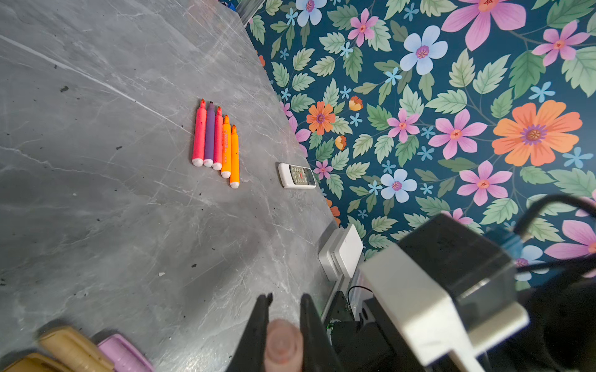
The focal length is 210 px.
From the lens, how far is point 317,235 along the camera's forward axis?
1.652 feet

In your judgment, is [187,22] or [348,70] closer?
[187,22]

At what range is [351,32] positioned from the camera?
0.522 m

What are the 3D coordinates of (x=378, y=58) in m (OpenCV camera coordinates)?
(0.222, -0.298, 0.512)

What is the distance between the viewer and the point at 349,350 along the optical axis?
12.7 centimetres

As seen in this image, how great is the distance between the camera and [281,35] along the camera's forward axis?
606 mm

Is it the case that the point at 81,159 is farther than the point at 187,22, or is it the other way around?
the point at 187,22

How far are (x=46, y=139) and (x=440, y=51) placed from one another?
0.658 metres

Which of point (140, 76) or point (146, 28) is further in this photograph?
point (146, 28)

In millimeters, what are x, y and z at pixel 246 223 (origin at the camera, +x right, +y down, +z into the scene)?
(-69, 56, 347)

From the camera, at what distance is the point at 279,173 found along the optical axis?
470 mm

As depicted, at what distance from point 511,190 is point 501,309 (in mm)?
564

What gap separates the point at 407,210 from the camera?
0.579 meters

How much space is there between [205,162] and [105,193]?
125mm

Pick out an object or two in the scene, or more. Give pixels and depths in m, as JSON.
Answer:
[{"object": "remote control", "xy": [297, 175], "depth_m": 0.499}]

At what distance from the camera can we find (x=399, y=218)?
1.953ft

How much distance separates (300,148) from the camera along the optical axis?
0.598 m

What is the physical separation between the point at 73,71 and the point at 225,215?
233mm
